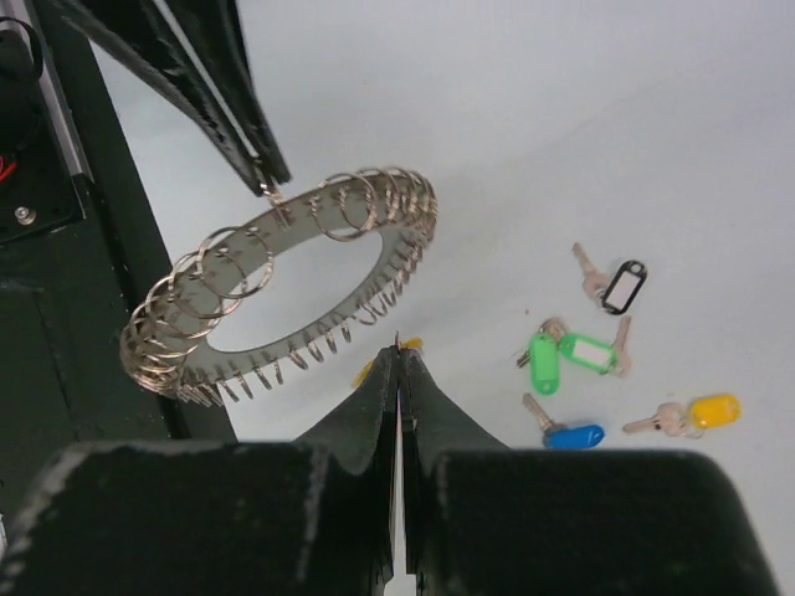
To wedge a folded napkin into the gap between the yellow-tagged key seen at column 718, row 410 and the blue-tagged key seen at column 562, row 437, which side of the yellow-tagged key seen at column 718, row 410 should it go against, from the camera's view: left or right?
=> Left
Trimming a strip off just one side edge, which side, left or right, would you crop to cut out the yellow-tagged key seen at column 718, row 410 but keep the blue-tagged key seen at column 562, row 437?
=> Right
